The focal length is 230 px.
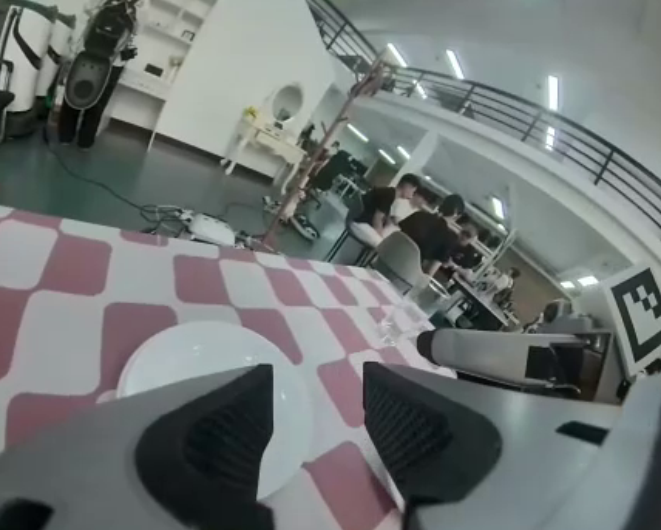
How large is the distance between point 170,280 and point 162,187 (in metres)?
2.066

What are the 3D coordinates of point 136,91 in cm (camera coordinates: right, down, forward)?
(-227.6, -204.1, 182.4)

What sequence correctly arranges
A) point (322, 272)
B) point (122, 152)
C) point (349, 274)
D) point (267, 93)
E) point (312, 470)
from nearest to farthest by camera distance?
point (312, 470) → point (322, 272) → point (349, 274) → point (122, 152) → point (267, 93)

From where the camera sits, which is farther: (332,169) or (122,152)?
(332,169)

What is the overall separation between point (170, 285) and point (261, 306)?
115mm

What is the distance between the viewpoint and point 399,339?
1.292 feet

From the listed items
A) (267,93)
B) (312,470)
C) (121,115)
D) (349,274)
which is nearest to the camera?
(312,470)

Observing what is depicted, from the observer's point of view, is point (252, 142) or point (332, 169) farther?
point (332, 169)

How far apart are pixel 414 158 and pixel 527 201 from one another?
7.309 feet

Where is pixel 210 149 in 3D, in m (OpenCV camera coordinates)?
(-1.688, -1.643, 2.847)

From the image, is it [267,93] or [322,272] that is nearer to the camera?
[322,272]

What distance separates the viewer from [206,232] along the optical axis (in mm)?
1244

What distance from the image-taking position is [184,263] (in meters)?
0.263

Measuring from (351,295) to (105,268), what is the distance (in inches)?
15.69

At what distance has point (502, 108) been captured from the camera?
331.0cm

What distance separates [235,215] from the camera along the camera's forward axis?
6.905 ft

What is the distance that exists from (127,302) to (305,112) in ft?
13.092

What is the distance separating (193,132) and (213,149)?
14.93 inches

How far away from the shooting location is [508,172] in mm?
3048

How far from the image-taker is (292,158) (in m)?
3.199

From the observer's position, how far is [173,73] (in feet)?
6.258

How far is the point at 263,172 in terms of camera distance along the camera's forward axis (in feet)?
11.689

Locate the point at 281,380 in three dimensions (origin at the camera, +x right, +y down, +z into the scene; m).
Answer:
(-0.046, 0.113, 0.212)
